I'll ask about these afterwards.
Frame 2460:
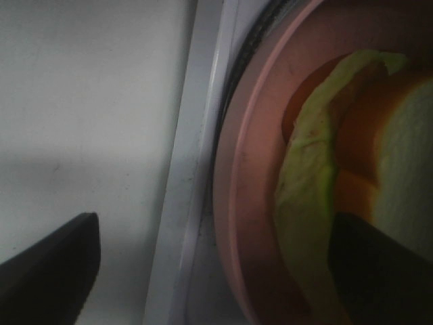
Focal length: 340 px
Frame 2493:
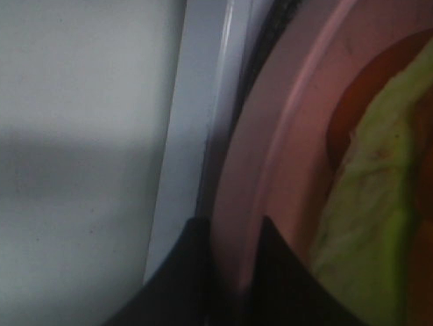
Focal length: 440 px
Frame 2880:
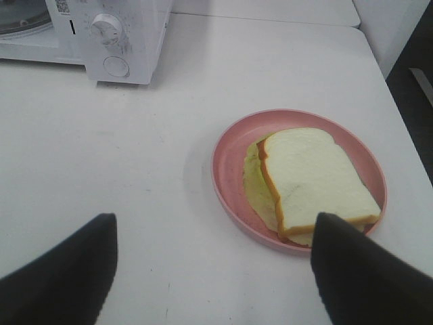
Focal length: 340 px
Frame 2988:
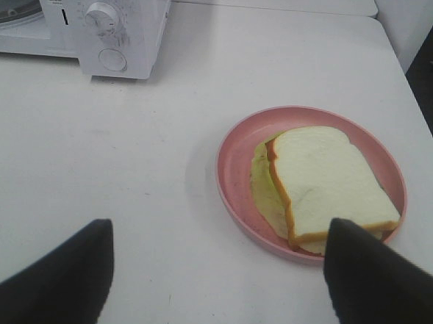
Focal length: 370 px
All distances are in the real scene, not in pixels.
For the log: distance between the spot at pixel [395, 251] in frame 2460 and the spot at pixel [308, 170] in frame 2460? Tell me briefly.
Looks like 0.081 meters.
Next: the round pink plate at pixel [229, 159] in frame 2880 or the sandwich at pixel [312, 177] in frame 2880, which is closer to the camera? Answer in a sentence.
The sandwich is nearer the lens.
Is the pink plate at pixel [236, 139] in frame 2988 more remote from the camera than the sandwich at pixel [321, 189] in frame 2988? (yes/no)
yes
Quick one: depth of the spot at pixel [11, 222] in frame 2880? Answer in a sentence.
The depth is 0.378 meters.
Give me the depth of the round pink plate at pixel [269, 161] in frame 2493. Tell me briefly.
Roughly 0.093 meters from the viewpoint.
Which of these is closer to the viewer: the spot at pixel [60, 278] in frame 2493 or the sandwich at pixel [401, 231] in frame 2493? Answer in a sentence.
The sandwich at pixel [401, 231] in frame 2493 is the nearer one.
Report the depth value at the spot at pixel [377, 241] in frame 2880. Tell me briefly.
Maybe 0.389 meters.
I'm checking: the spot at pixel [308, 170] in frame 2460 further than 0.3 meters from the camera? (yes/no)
no
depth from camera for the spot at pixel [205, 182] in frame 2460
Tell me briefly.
Close to 0.172 meters.
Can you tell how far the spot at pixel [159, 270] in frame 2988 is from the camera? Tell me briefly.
0.363 meters or so.
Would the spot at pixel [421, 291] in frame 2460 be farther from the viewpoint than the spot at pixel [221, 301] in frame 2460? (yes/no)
no
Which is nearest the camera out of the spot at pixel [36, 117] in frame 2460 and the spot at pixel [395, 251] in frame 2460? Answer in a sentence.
The nearer one is the spot at pixel [395, 251] in frame 2460.
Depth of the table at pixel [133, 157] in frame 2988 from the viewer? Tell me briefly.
About 0.448 meters.
